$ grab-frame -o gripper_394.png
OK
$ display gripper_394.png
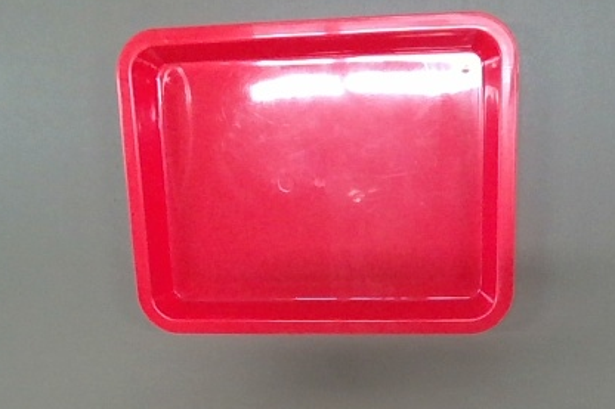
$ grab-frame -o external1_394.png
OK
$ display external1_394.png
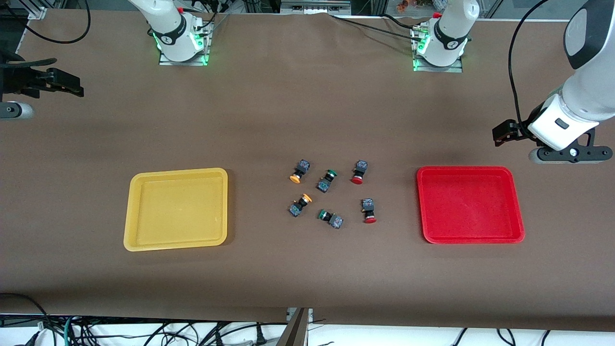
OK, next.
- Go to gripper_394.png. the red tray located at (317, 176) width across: 32.8 cm
